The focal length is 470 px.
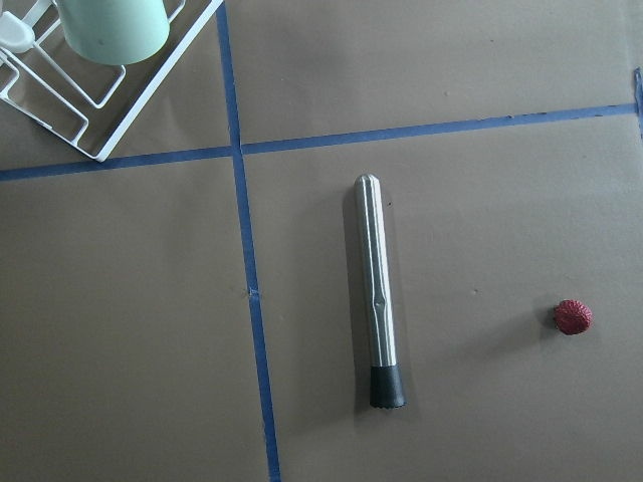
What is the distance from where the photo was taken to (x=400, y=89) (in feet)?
1.476

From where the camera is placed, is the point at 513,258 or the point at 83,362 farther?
the point at 513,258

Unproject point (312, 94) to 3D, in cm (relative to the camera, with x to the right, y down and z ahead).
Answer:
(-0.9, -14.2, 44.4)

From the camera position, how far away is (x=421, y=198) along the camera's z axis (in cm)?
44.4

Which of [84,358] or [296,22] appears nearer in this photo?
[84,358]

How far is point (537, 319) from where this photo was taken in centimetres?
44.2

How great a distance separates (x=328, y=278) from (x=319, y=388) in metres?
0.100

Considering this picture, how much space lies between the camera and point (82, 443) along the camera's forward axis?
0.407 m

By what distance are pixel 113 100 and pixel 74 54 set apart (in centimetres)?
5.6

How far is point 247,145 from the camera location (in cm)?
43.7

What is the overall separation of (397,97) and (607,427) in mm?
370

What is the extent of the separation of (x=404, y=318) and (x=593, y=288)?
0.186m

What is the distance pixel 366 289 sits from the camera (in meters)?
0.424

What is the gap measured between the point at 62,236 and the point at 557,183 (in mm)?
465

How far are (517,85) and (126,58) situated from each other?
0.355 meters

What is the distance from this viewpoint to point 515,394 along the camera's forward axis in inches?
17.15

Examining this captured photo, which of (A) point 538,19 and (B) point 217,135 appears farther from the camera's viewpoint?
(A) point 538,19

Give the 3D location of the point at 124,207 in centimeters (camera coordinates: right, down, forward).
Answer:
(-18.0, -3.3, 42.5)

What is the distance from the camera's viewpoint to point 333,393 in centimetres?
42.5

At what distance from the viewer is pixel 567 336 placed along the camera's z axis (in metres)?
0.442

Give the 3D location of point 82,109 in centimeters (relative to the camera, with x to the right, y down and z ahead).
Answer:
(-21.9, -12.2, 42.6)
